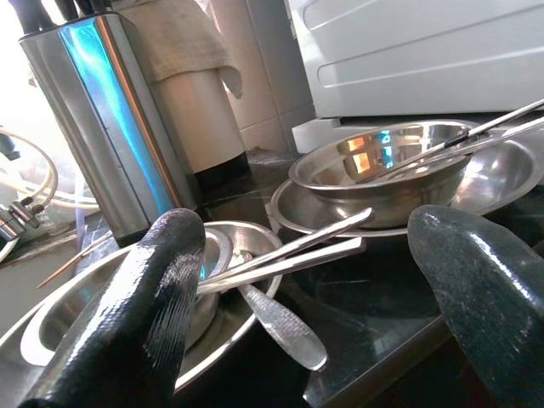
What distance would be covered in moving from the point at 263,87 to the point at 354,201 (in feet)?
1.766

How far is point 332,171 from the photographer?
300 mm

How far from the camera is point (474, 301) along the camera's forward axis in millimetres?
74

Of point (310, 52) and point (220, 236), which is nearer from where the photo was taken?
point (220, 236)

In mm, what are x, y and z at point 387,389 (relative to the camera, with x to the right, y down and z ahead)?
(54, 90, 158)

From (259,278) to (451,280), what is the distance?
0.311 feet

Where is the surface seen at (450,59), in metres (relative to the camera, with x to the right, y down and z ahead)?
(0.180, -0.139, 0.337)

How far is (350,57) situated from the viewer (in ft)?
1.510

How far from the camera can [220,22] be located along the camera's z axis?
65.6cm

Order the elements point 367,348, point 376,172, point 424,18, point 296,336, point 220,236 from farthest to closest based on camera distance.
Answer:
point 424,18
point 376,172
point 220,236
point 367,348
point 296,336

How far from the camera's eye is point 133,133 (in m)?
0.376

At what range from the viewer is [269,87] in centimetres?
71.8

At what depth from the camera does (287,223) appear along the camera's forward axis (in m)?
0.246

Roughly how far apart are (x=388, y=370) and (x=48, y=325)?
18.9cm

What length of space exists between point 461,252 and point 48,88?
420 mm

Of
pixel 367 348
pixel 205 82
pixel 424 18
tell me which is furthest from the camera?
pixel 205 82

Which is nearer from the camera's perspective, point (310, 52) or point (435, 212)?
point (435, 212)

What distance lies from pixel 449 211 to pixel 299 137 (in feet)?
1.880

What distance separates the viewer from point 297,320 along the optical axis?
4.93 inches

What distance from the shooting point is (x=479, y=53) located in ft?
1.024

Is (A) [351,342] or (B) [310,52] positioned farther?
(B) [310,52]

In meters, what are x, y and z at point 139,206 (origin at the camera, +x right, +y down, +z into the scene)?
(-0.154, 0.011, 0.397)

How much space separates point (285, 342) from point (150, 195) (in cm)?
32.0
